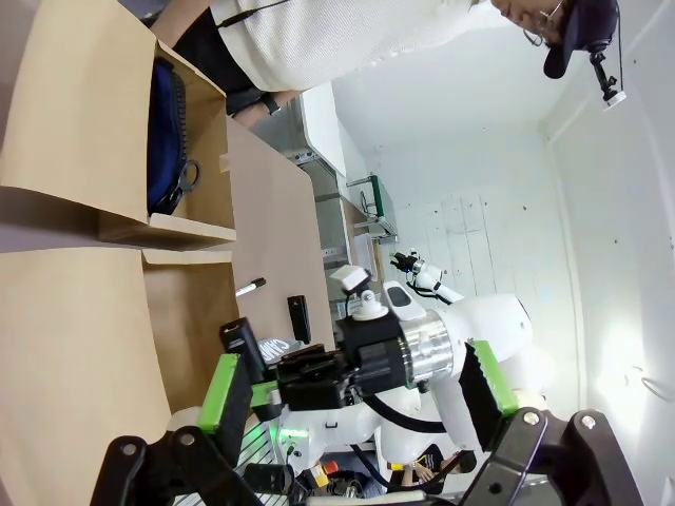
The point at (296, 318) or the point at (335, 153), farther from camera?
Farther: the point at (335, 153)
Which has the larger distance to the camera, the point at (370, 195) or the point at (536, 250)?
That would be the point at (536, 250).
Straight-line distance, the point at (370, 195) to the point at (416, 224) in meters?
Approximately 1.10 meters.
